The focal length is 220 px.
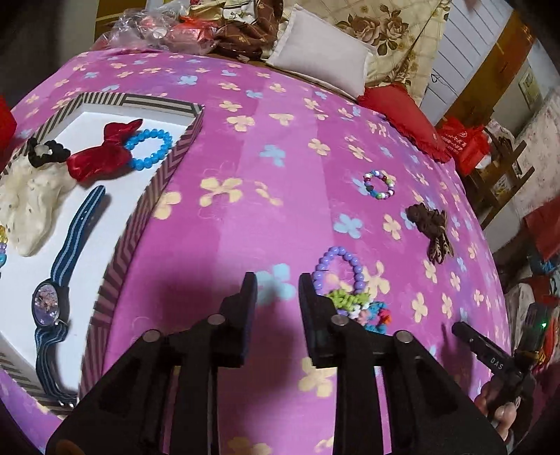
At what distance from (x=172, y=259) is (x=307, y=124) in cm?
31.5

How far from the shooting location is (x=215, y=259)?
17.1 cm

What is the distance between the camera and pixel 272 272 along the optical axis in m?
0.183

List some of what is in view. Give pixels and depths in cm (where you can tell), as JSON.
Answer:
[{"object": "red bow", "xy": [101, 150], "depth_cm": 15.7}, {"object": "black hair tie", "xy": [45, 157]}, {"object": "pink sheet", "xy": [265, 104], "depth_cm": 34.4}, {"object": "watch", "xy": [53, 301]}, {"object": "brown scrunchie", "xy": [431, 226], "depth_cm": 29.1}, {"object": "striped box", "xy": [165, 174], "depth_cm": 17.2}]

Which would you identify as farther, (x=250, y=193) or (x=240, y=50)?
(x=240, y=50)

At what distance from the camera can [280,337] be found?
6.11 inches

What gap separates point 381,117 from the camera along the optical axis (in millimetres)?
558

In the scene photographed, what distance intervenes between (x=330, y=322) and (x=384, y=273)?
0.185 meters

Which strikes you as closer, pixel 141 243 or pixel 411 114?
pixel 141 243

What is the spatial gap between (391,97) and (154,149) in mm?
834

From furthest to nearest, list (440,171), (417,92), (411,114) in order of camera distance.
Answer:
(417,92)
(411,114)
(440,171)

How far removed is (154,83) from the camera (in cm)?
29.1

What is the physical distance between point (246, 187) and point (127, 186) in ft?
0.411

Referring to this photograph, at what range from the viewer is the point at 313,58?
23.91 inches

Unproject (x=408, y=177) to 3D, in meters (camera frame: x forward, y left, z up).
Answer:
(0.403, -0.290, 0.114)

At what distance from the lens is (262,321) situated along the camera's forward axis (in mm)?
158

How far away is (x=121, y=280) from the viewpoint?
0.127 metres

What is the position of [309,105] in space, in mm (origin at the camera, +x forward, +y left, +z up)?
(403, -68, 264)
